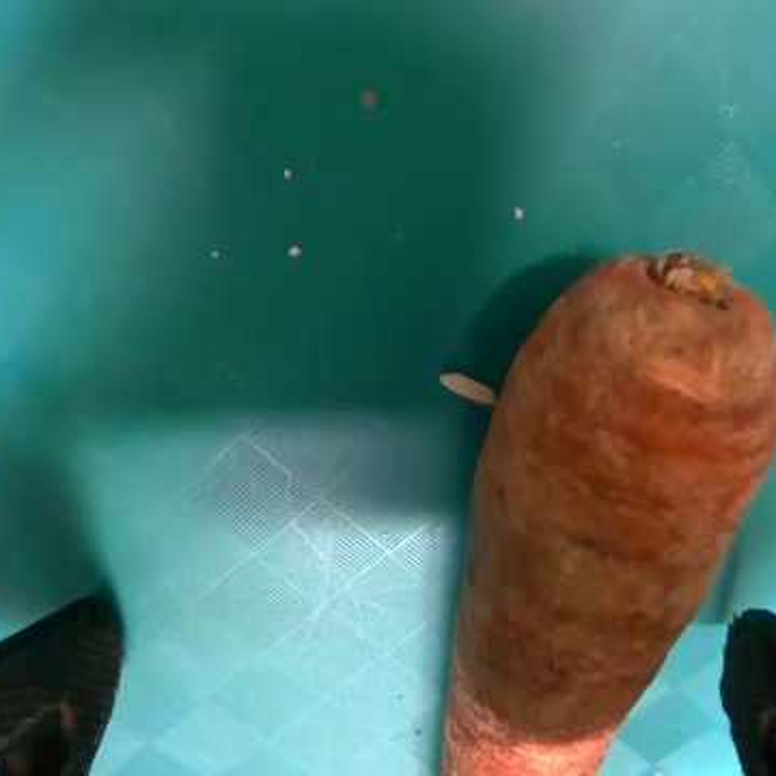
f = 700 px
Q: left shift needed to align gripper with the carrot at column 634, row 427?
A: No.
